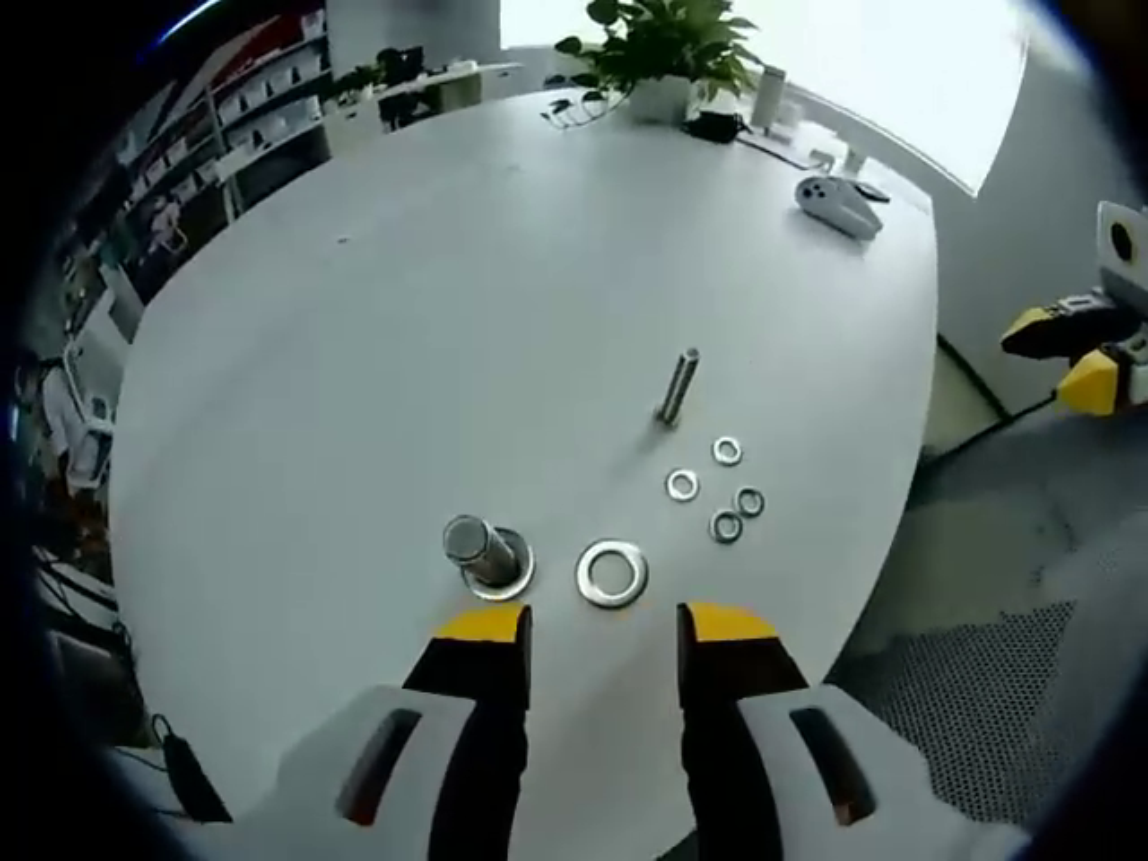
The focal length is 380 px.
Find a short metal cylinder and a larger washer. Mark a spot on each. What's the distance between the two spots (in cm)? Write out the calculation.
Short metal cylinder: pixel (476, 547), depth ≈ 12.4 cm
Larger washer: pixel (603, 600), depth ≈ 17.9 cm
Difference in the image plane ≈ 6.2 cm
Depth difference = 17.9 - 12.4 = 5.5 cm
Distance = √(difference in the image plane² + depth difference²) = √(6.2² + 5.5²) = 8.3 cm
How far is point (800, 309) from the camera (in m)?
0.299
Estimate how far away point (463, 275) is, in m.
0.294
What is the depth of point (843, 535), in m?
0.198
